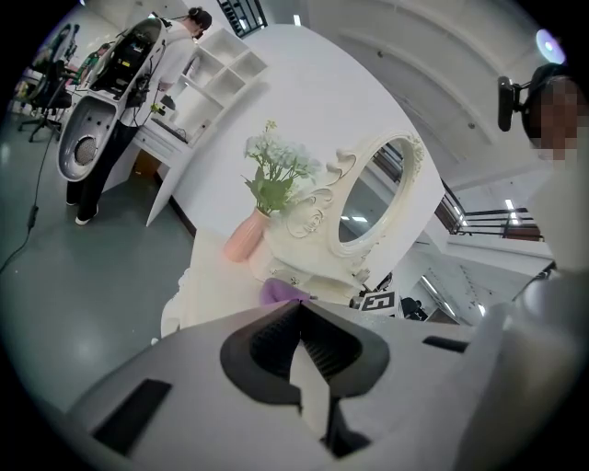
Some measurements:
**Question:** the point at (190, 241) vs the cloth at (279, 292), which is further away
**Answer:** The point at (190, 241).

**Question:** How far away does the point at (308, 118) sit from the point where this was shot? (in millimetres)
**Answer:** That's 1117 mm.

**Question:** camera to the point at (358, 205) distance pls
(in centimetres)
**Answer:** 324.8 cm or so.

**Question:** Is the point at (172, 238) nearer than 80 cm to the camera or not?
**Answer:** No

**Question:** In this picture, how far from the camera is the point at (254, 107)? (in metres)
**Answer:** The depth is 1.149 m.

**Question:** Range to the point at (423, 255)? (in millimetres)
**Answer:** That's 3281 mm.

